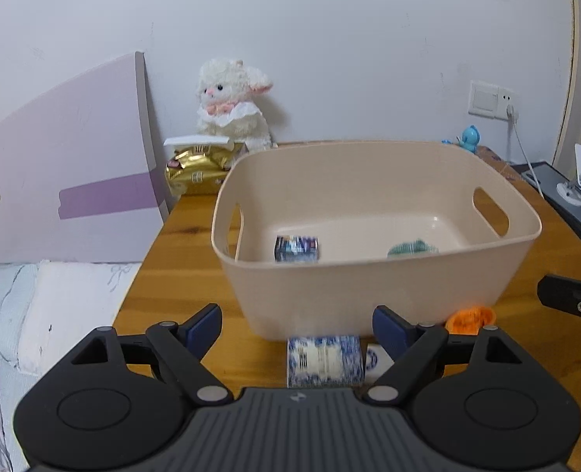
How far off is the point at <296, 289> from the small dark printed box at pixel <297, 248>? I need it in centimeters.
14.1 cm.
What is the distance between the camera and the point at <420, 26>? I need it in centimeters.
48.1 cm.
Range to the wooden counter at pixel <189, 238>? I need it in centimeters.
41.5 cm.
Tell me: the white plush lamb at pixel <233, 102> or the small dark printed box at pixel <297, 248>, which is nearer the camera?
The small dark printed box.
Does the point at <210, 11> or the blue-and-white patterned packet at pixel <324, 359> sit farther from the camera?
The point at <210, 11>.
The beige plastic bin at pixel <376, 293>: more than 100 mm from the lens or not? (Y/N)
Y.
